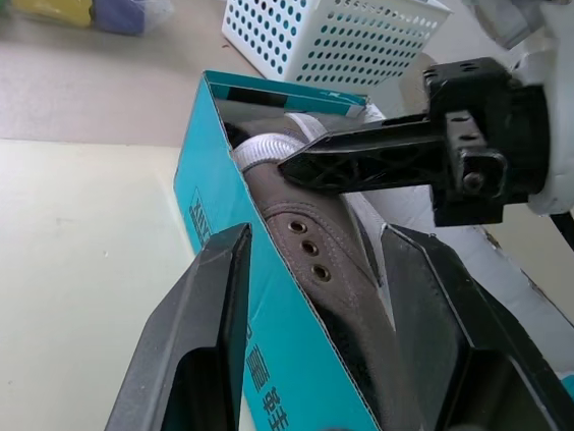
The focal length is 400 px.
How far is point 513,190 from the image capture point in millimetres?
166

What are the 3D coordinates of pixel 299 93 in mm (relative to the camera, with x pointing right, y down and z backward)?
(8, -80, -264)

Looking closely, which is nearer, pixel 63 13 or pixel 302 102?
pixel 302 102

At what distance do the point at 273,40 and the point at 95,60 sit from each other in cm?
18.1

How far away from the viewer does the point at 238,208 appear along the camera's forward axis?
180 mm

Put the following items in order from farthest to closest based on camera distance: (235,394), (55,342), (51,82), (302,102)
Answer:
(51,82), (302,102), (55,342), (235,394)

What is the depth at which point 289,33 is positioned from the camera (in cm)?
40.7

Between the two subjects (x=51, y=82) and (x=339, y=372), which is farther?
(x=51, y=82)

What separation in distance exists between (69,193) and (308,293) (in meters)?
0.177

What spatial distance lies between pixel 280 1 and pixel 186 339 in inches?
16.37

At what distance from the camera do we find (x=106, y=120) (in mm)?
312

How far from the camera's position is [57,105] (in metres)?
0.302

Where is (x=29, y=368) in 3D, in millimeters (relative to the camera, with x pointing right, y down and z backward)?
(-112, 66, -170)

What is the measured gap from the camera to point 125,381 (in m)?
0.060

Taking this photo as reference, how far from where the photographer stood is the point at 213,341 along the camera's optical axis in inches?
2.47

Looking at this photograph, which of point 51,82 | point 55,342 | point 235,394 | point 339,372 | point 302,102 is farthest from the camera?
point 51,82

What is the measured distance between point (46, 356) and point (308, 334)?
0.122 m

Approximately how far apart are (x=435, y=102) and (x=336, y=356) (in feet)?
0.357

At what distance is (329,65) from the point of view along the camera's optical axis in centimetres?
45.4

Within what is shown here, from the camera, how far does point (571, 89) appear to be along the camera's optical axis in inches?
5.62

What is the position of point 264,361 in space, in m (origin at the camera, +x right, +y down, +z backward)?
(-0.010, 0.063, -0.173)

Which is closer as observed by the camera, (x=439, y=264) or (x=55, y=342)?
(x=439, y=264)

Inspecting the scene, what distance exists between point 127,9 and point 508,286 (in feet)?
1.365
